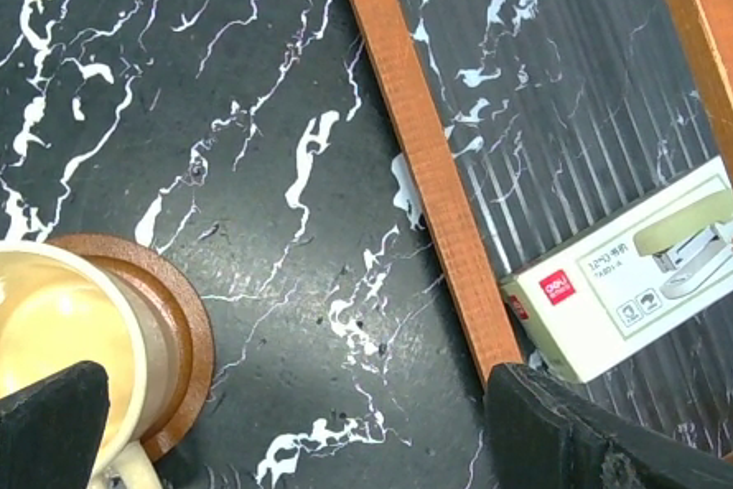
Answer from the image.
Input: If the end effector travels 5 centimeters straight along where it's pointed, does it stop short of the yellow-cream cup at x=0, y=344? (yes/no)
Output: yes
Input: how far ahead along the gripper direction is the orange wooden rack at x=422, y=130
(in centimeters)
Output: 16.7 centimeters
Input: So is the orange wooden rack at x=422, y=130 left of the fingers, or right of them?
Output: right
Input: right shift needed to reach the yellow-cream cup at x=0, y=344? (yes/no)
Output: no
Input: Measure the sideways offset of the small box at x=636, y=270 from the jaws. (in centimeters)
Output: right 14.4 centimeters
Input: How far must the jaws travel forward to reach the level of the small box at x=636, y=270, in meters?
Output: 0.106 meters
